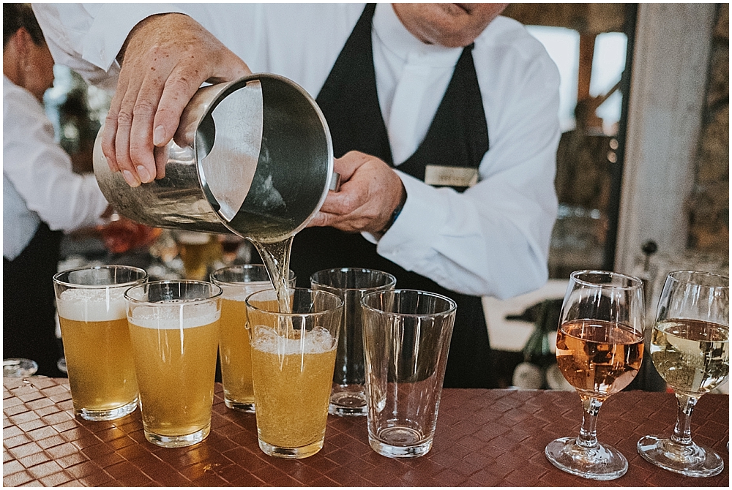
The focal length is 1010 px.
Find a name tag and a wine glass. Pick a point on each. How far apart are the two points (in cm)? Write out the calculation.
Name tag: at (451, 175), depth ≈ 133.2 cm
Wine glass: at (596, 363), depth ≈ 84.2 cm
Difference in the image plane ≈ 20.6 cm
Depth difference = 133.2 − 84.2 = 49.0 cm
Total distance = √(difference in the image plane² + depth difference²) = √(20.6² + 49.0²) = 53.2 cm
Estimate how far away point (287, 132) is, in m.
0.942
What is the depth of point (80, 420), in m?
0.895
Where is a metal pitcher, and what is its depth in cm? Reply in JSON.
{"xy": [234, 163], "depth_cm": 92.7}
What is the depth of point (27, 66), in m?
1.677
